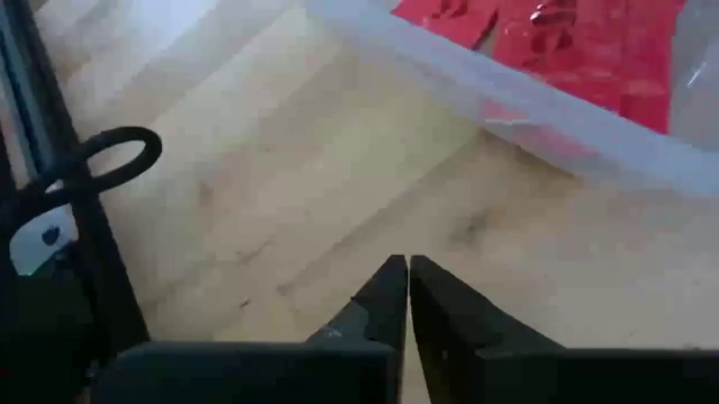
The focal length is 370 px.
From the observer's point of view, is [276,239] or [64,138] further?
[64,138]

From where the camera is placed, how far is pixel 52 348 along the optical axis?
0.146 metres

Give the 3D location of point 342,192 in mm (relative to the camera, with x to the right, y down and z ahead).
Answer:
(-10, -7, 175)

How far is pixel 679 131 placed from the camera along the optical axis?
141mm

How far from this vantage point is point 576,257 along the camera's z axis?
141 mm

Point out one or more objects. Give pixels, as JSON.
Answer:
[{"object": "tub wall", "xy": [528, 107]}]

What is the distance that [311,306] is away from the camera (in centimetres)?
16.5

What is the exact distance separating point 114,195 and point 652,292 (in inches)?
10.63

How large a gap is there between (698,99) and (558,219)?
0.234 ft

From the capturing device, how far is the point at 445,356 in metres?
0.065

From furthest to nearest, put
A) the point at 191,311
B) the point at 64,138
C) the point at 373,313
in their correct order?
the point at 64,138 → the point at 191,311 → the point at 373,313

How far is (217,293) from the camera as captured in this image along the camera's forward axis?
7.09 inches

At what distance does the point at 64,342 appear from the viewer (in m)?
0.151

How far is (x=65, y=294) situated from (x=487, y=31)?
23.3 cm

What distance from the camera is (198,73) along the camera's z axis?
0.724 feet

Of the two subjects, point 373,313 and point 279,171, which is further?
point 279,171

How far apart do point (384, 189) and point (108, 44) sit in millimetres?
231

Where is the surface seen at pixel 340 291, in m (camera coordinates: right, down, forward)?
(-0.010, 0.038, 0.163)
